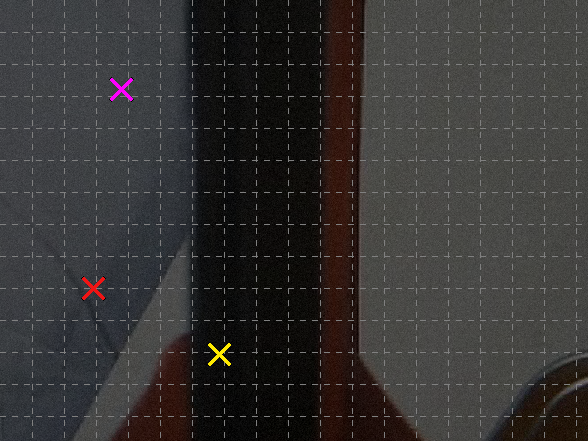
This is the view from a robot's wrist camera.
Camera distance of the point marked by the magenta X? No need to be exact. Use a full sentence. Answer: From the viewpoint of this photo, the point marked by the magenta X is 637 millimeters away.
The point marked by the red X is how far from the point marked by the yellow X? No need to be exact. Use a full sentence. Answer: The distance separating the point marked by the yellow X and the point marked by the red X is roughly 602 millimeters.
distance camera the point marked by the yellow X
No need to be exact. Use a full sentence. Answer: The camera sees the point marked by the yellow X at a depth of 81 millimeters.
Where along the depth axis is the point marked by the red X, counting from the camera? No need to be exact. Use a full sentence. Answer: The point marked by the red X lies at roughly 664 millimeters from the camera.
